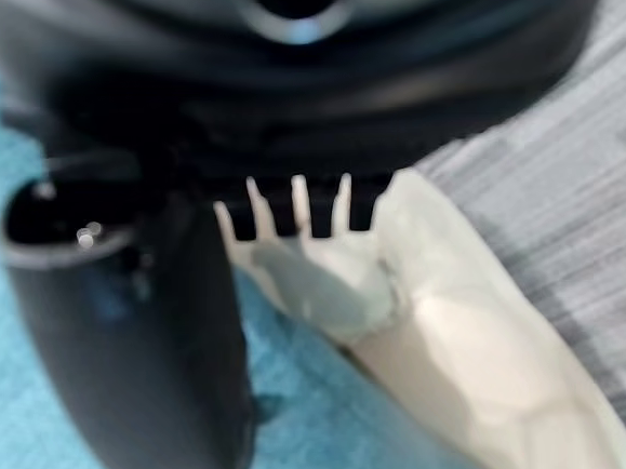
What's the camera depth reading for the spot at (478, 406)?
Somewhere near 0.211 m.
Which of the spot at (514, 168) and the spot at (401, 149) is the camera farther from?
The spot at (514, 168) sits farther back.
Which has the larger depth value, the spot at (63, 391) or the spot at (168, 455)?
The spot at (168, 455) is more distant.
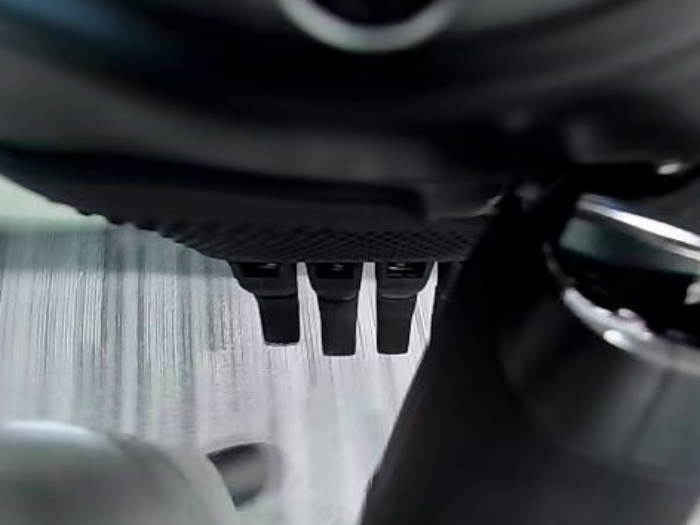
What's the camera depth reading for the spot at (318, 209)?
Somewhere near 0.070 m.
Which of the spot at (195, 212) and the spot at (346, 404) is the camera farther from?
The spot at (346, 404) sits farther back.
Which has the larger depth value, the spot at (260, 146) or the spot at (211, 356)?
The spot at (211, 356) is more distant.
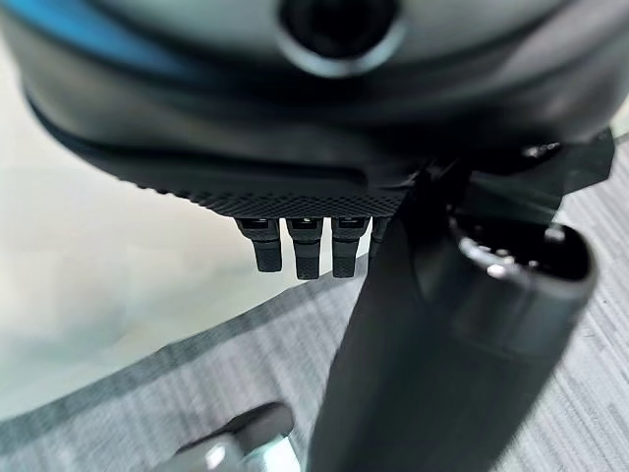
What's the camera depth reading for the spot at (415, 261)?
Somewhere near 0.065 m.
Which of the spot at (485, 176) and the spot at (258, 353) is the camera farther from?
The spot at (258, 353) sits farther back.
Which has the larger depth value, the spot at (199, 156) or the spot at (269, 391)?
The spot at (269, 391) is more distant.
